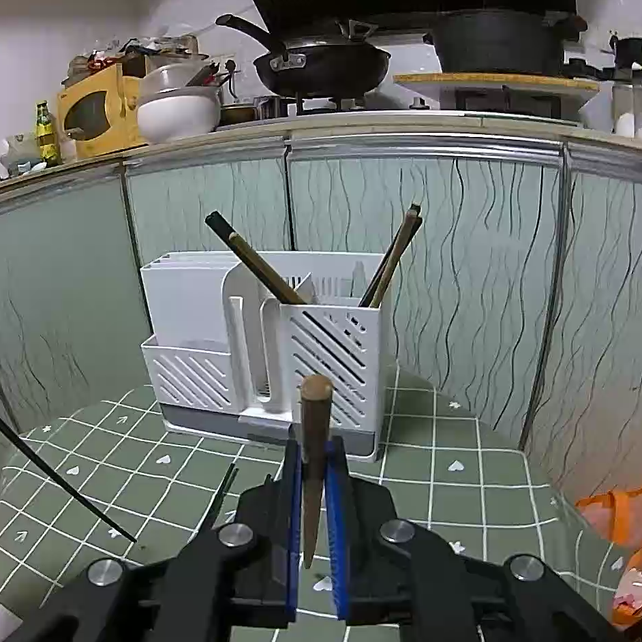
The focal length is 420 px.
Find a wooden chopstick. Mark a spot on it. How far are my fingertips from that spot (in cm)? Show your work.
Where the fingertips would meet: at (311, 469), depth ≈ 12.9 cm
Wooden chopstick: at (216, 223), depth ≈ 29.4 cm
Forward = object depth − fingertip depth = 29.4 − 12.9 = 16.5 cm
Right of the fingertips ≈ -6.9 cm
Down from the fingertips ≈ -13.2 cm
Distance = √(forward² + right² + down²) = √(16.5² + (-6.9)² + (-13.2)²) = 22.2 cm
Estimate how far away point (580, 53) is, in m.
0.70
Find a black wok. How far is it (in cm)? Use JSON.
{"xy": [341, 66], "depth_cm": 74.1}
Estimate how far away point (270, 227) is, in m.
0.74
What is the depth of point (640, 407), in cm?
52.1
